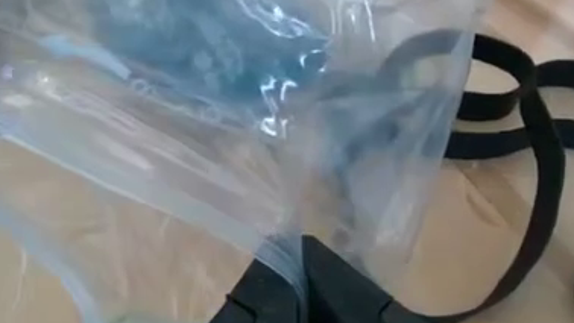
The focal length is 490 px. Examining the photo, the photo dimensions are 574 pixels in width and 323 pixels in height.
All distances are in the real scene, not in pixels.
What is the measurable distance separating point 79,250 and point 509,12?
0.277 metres

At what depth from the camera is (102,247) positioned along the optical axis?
0.180 meters

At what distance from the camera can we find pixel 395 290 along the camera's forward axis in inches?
6.78

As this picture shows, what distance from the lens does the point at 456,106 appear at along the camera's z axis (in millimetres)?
230

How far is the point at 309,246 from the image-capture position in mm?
99

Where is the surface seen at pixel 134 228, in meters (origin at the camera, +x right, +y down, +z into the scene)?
(-0.059, 0.026, 0.186)

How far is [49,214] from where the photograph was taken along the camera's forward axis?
0.631 feet

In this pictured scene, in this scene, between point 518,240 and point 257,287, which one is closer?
point 257,287

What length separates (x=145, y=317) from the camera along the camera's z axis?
0.521ft

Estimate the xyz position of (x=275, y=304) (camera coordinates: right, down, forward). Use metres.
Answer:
(-0.002, 0.021, 0.073)

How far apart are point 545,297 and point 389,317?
12.7cm

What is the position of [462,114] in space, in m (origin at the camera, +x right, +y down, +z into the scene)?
(0.080, -0.021, 0.233)

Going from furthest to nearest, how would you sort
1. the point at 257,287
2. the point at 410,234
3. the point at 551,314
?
the point at 410,234, the point at 551,314, the point at 257,287

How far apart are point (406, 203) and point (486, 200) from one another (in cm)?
3.5

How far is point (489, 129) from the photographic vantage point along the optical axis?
9.08 inches

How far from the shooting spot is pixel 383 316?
2.78 inches

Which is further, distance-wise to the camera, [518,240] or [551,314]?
[518,240]

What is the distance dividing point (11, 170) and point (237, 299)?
0.584 feet

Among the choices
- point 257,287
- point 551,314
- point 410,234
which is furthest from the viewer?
point 410,234

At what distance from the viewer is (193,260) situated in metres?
0.175

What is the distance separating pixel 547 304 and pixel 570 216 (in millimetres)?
45

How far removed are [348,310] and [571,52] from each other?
0.873ft

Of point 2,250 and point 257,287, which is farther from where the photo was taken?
point 2,250
